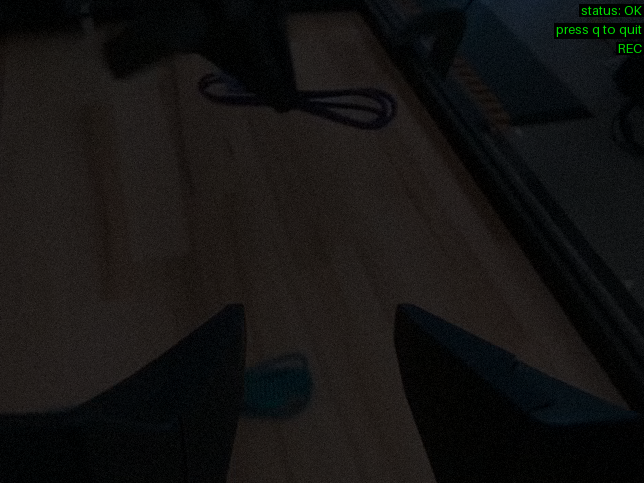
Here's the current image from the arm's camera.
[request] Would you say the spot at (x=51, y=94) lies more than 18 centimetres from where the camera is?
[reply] Yes
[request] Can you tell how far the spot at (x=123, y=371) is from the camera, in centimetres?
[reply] 25.5 centimetres
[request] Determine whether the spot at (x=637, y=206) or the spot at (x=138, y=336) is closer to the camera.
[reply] The spot at (x=138, y=336)
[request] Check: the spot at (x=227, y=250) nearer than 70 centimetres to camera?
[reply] Yes
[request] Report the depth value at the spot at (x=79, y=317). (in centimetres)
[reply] 26.8 centimetres
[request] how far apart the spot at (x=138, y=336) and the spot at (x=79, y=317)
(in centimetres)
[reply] 4.0 centimetres
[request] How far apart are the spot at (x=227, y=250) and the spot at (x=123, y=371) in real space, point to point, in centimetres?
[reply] 10.7 centimetres
